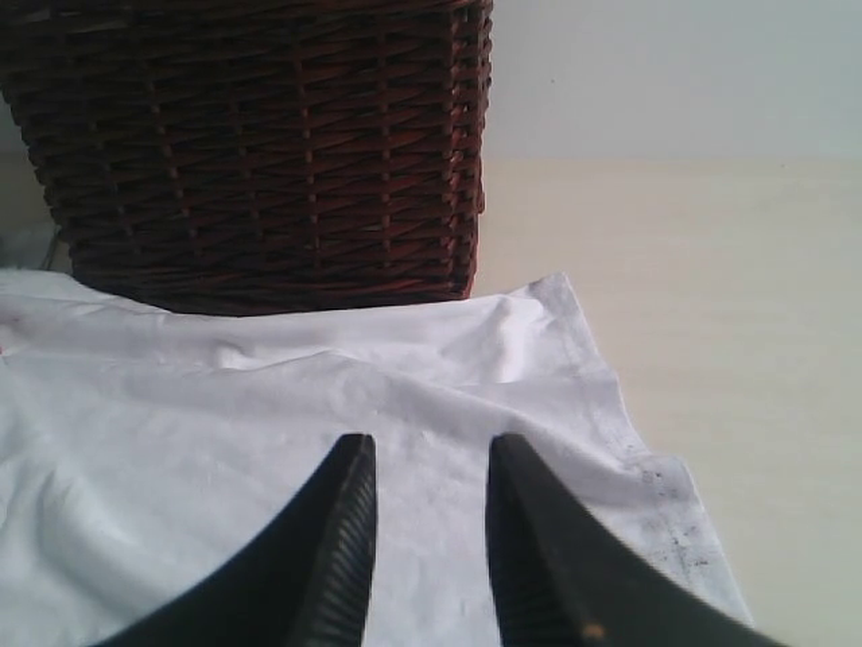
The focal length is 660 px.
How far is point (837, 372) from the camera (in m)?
0.417
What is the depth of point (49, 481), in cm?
33.9
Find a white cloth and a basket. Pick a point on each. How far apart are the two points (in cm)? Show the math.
White cloth: at (159, 432), depth ≈ 36.7 cm
Basket: at (240, 155), depth ≈ 38.5 cm
Difference across the image ≈ 16.0 cm
Depth difference = 38.5 − 36.7 = 1.8 cm
Total distance = √(difference across the image² + depth difference²) = √(16.0² + 1.8²) = 16.1 cm
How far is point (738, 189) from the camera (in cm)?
63.1
